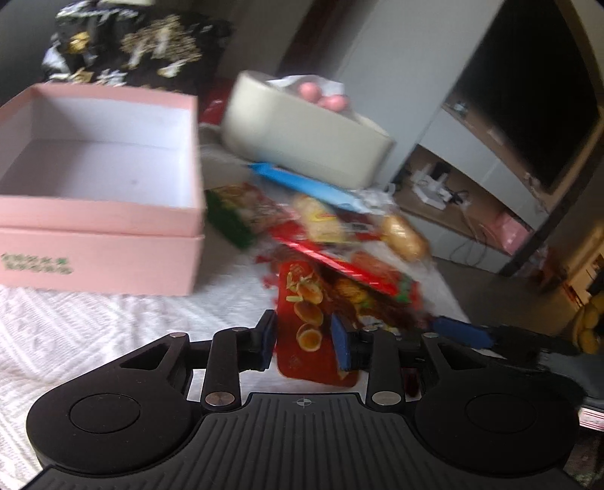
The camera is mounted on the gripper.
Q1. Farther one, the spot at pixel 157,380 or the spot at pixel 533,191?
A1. The spot at pixel 533,191.

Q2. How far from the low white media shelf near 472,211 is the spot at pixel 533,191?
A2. ~53.4 centimetres.

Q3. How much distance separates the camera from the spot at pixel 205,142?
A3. ~32.8 centimetres.

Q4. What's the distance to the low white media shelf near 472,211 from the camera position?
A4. ~185.2 centimetres.

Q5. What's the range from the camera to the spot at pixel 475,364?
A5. ~7.1 centimetres.

